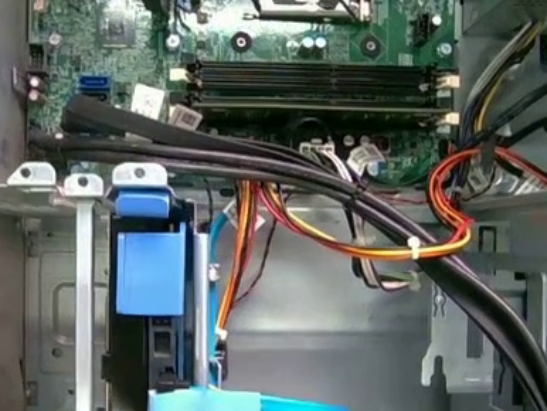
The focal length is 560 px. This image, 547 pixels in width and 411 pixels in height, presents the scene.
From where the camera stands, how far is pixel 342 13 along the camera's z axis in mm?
333

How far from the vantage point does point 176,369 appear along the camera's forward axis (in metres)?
0.178

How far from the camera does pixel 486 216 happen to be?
11.96 inches

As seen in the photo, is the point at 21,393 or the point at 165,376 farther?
the point at 21,393

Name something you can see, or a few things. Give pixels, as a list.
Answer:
- blue flat cable (250, 404)

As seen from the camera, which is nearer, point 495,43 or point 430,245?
point 430,245

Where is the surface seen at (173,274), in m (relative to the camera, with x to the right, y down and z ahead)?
(-0.032, 0.022, 0.175)

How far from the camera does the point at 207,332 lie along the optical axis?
0.615 ft

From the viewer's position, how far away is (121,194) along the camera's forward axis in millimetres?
171

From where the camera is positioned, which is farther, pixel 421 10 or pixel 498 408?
pixel 421 10

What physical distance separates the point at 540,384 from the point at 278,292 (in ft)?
0.508

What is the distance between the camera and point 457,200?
1.055 feet

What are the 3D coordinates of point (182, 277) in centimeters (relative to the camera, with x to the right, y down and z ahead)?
(-2.9, 2.3, 17.7)

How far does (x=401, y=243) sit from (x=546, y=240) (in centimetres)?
6.0

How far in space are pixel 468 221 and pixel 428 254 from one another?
0.121 ft

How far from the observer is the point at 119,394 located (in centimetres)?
17.3

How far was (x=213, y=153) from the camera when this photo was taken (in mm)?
250

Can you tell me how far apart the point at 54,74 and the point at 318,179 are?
0.538 ft
